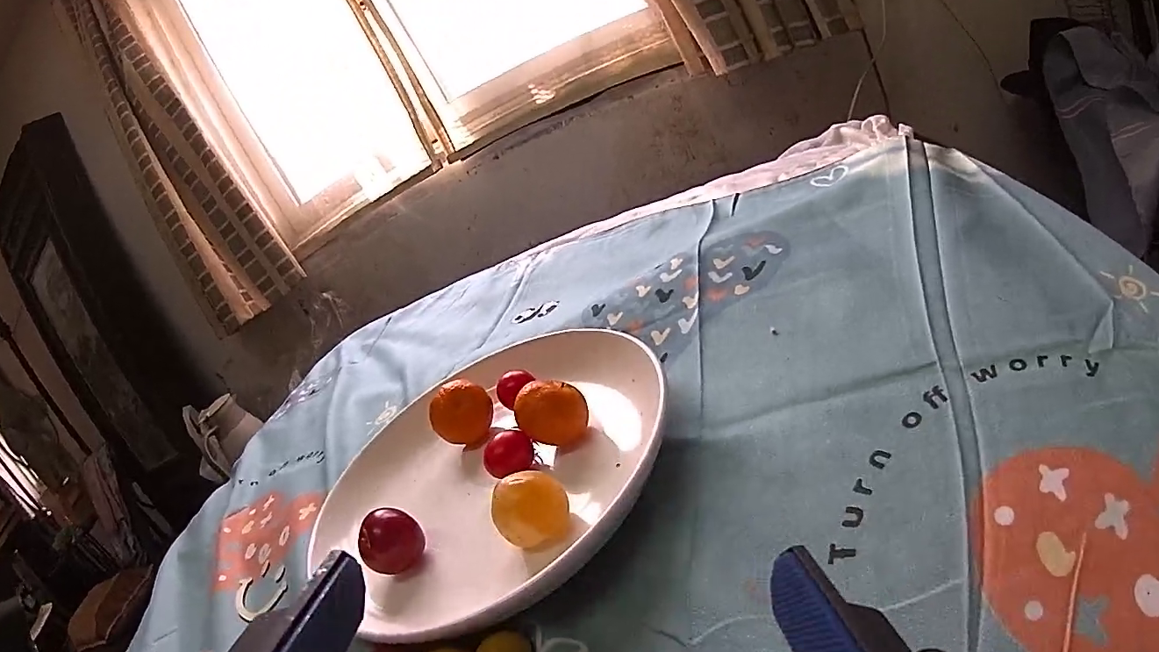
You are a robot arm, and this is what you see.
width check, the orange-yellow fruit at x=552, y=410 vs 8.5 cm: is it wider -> no
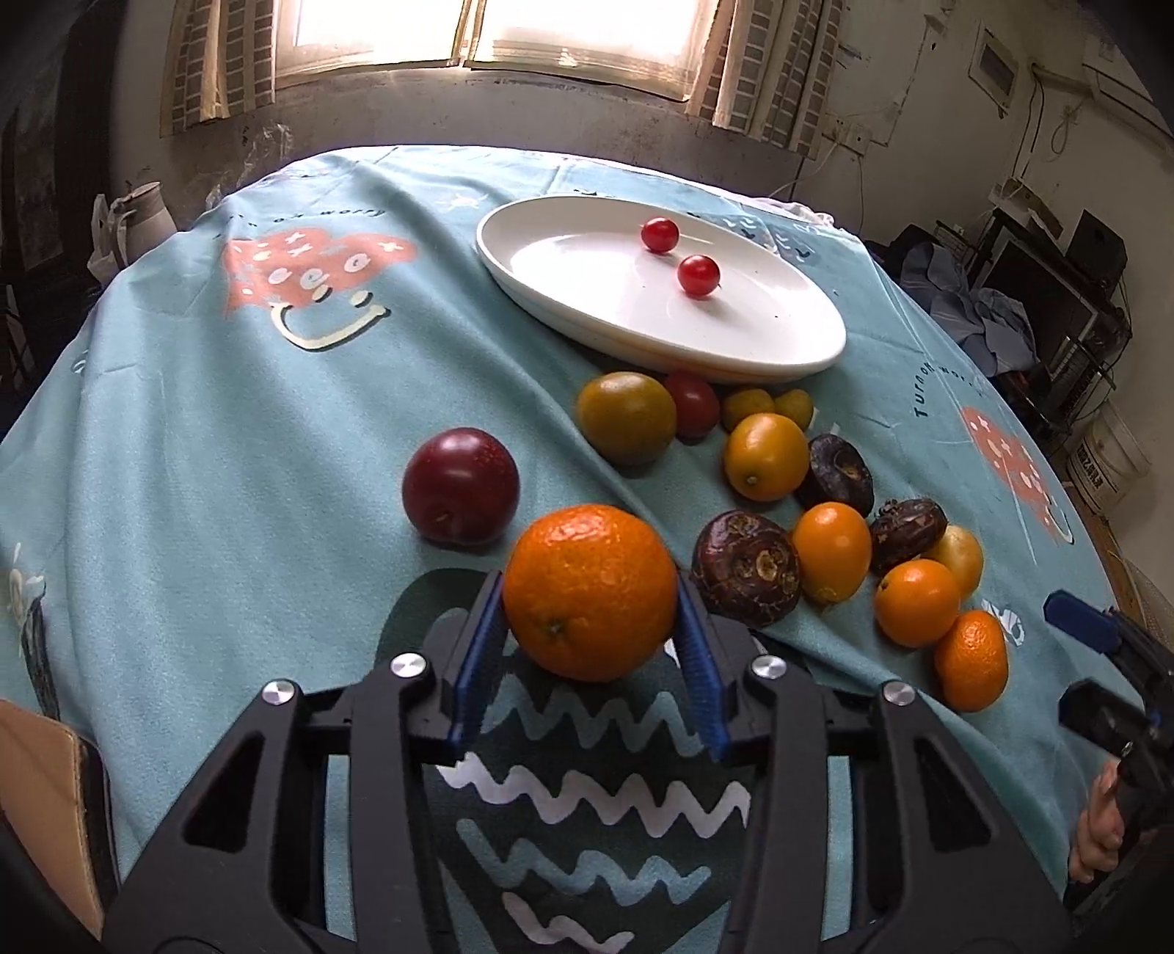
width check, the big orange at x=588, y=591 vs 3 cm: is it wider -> yes
